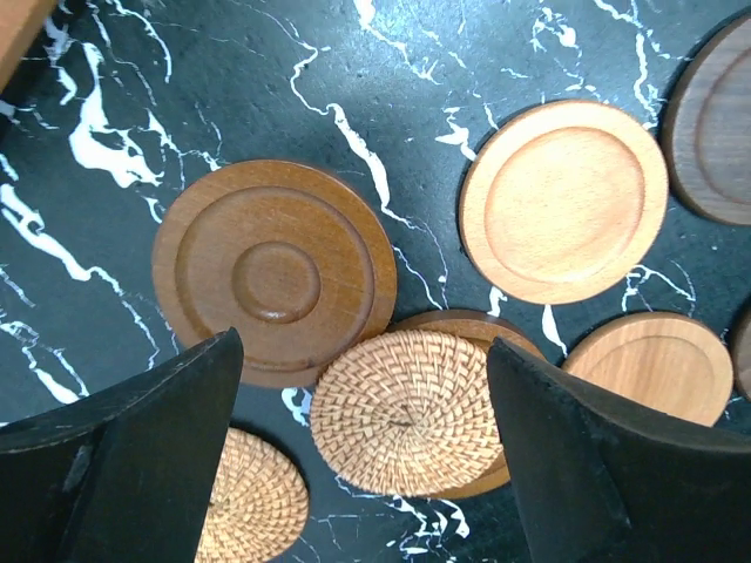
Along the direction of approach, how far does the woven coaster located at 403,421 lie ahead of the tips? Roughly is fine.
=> 1 cm forward.
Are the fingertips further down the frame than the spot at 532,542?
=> No.
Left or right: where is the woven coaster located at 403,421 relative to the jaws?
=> I'd say right.
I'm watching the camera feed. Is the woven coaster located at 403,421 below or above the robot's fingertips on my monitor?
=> The woven coaster located at 403,421 appears below the robot's fingertips in the photo.
